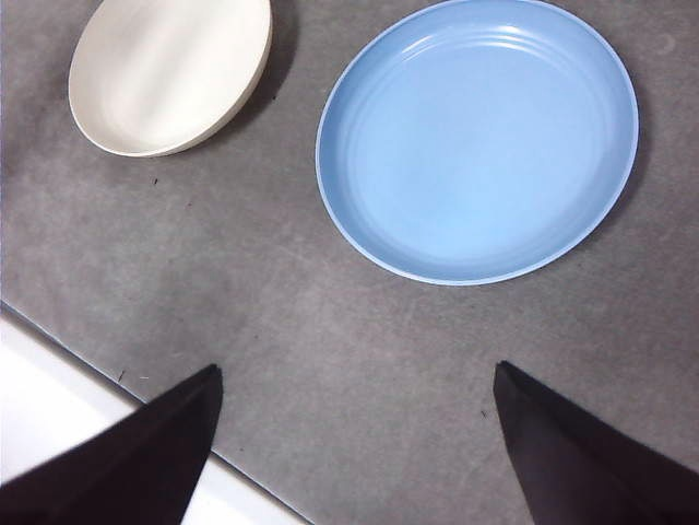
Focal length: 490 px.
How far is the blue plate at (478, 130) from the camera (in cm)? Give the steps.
Real span ≈ 19.9 cm
Edge pixels: (317, 142), (636, 142)
Span in pixels = 636 - 317 = 319 px
Distance from the camera = focal length · real span / span in pixels = 490 · 19.9 / 319 = 30.6 cm
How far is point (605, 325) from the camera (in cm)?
28.3
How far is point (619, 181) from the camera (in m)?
0.278
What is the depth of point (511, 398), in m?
0.110
